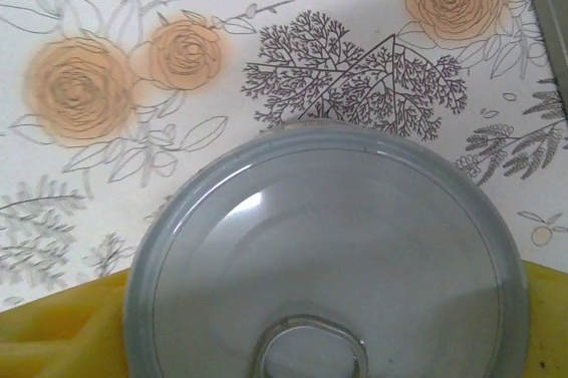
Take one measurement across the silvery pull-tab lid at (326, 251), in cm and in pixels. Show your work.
Real size: about 7.1 cm
Edges: (138, 251), (516, 251)
Size in the image = 516 - 138 = 378 px
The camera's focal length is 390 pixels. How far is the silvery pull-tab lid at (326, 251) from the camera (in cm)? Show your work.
Depth = focal length * real size / size in the image = 390 * 7.1 / 378 = 7.3 cm
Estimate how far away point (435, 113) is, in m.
0.153
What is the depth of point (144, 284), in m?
0.070
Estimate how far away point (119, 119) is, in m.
0.147
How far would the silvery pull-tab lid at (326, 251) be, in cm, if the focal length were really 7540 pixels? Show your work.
Depth = focal length * real size / size in the image = 7540 * 7.1 / 378 = 141.6 cm
